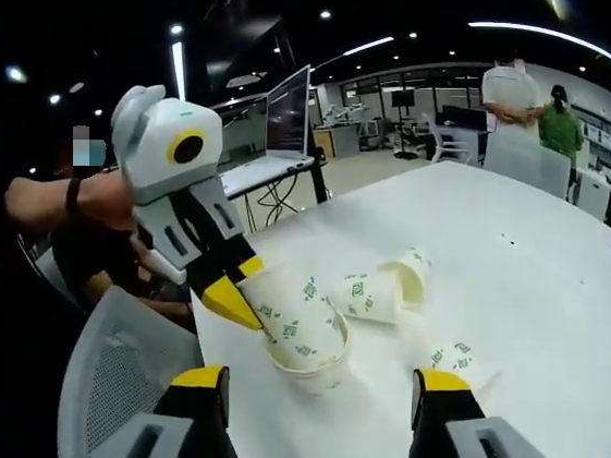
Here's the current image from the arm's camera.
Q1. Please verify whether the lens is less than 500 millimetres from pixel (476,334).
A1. yes

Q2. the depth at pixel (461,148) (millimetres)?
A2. 1658 millimetres

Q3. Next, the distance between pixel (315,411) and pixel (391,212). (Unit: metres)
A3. 0.491 metres

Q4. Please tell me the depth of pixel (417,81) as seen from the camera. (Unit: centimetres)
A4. 404.4 centimetres

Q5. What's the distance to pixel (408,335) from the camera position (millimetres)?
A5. 248 millimetres

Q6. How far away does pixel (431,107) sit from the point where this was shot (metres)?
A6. 4.058 metres

